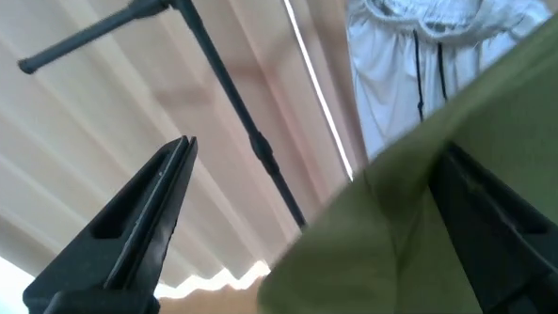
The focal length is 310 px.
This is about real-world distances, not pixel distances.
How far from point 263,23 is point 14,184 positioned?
0.99 metres

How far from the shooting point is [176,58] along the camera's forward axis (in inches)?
28.51

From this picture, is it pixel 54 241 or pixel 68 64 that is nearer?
pixel 68 64

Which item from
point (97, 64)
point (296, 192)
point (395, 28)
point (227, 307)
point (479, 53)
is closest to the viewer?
point (479, 53)

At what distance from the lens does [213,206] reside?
1.06 metres

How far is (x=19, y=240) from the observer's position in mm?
1207

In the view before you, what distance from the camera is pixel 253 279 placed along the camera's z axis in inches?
53.31

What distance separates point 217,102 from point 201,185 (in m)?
0.32

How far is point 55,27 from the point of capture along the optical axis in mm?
693

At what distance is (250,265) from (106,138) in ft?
2.47

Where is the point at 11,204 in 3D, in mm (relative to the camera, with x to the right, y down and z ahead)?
(-936, 167, 1086)

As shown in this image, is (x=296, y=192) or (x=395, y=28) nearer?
(x=395, y=28)

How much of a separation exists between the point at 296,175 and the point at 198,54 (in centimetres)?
45.3

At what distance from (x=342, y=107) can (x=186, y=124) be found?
418 mm

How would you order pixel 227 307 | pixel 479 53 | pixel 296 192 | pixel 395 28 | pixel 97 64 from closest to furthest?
pixel 479 53
pixel 395 28
pixel 97 64
pixel 296 192
pixel 227 307

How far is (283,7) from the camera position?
63.4 cm

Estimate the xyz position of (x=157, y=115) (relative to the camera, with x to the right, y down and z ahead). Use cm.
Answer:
(-32.3, -11.2, 82.5)

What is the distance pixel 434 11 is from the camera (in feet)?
1.07

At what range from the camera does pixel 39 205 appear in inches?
42.65

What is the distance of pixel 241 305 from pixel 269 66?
1018 mm

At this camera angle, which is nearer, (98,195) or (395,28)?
(395,28)

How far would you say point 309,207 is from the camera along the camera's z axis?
103.8 centimetres

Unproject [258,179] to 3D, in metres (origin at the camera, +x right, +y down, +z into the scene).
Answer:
(-0.063, 0.069, 0.965)
